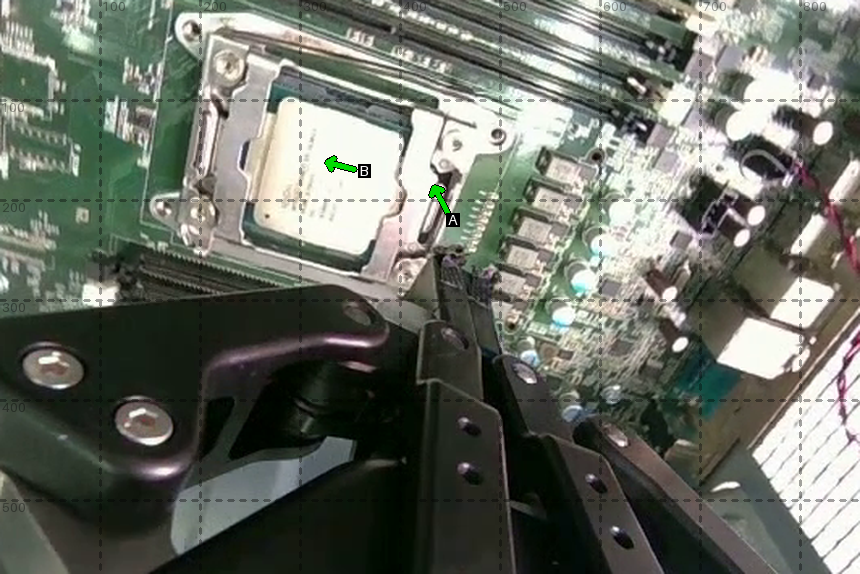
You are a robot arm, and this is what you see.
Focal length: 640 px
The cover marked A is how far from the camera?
The cover marked A sits about 19.9cm away.
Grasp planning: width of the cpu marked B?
4.4cm, roughly.
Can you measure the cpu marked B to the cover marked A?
I'd say 3.3cm.
